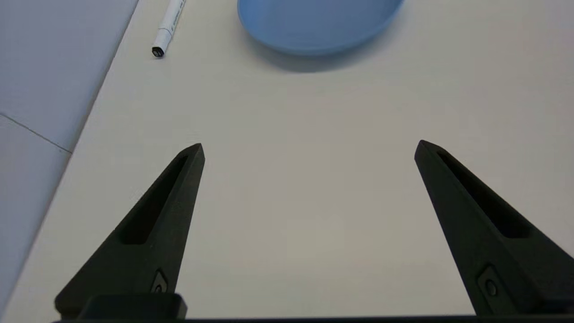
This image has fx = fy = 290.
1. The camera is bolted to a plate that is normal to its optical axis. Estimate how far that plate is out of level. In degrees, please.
29
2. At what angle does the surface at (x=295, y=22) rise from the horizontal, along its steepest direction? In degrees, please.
1
